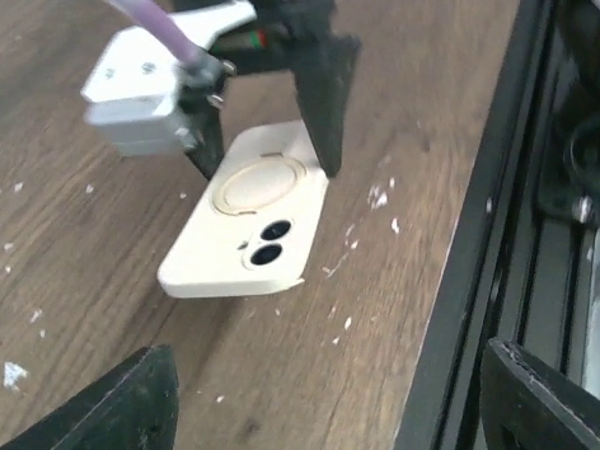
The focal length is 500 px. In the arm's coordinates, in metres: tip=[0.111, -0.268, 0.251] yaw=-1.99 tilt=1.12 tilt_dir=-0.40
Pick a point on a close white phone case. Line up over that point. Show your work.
Close white phone case: pixel (245, 242)
Spot straight below the gripper: below the image
Offset right in the image: about -0.045 m
Offset up in the image: about 0.104 m
Image right, in the arm's axes = (cos(yaw), sin(yaw)) = (cos(-1.99), sin(-1.99)) = (-0.407, -0.913)
Image up, in the arm's axes = (-sin(yaw), cos(yaw)) = (0.913, -0.407)
Move = offset right * image right + offset up * image up = -0.045 * (-0.407, -0.913) + 0.104 * (0.913, -0.407) = (0.113, -0.001) m
Goal = tip + move = (0.111, -0.268) + (0.113, -0.001) = (0.224, -0.269) m
Length of the move = sqrt(0.113^2 + (-0.001)^2) = 0.113 m
Lined up before the move (within 0.02 m)? 0.113 >= 0.02, so no
